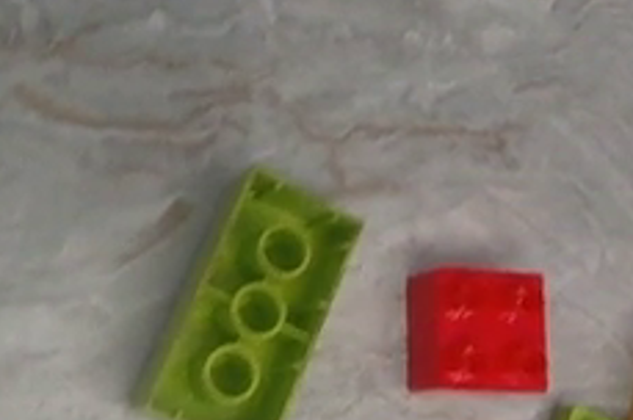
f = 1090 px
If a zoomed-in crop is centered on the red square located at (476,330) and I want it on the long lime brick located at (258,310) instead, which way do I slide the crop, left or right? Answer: Left.
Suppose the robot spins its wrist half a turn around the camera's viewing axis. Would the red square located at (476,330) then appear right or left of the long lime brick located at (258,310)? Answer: Left.
